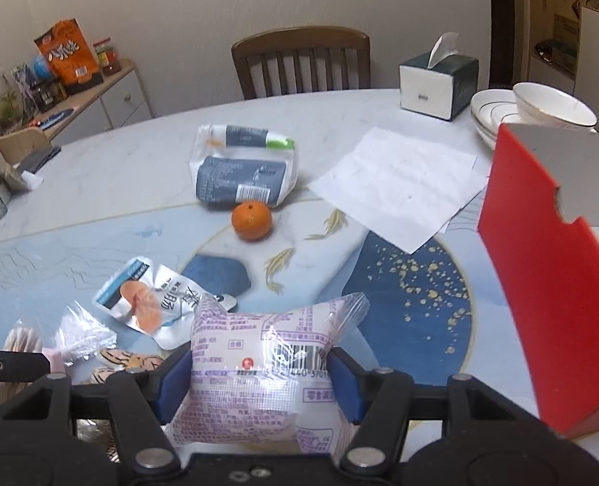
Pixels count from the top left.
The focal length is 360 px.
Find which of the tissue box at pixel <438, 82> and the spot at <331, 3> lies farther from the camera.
the spot at <331, 3>
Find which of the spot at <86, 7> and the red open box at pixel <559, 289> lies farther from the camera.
the spot at <86, 7>
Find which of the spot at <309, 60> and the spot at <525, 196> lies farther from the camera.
the spot at <309, 60>
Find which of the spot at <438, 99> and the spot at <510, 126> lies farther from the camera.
the spot at <438, 99>
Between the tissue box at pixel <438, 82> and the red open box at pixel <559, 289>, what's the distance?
37.3 cm
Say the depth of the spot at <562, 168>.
25.7 cm
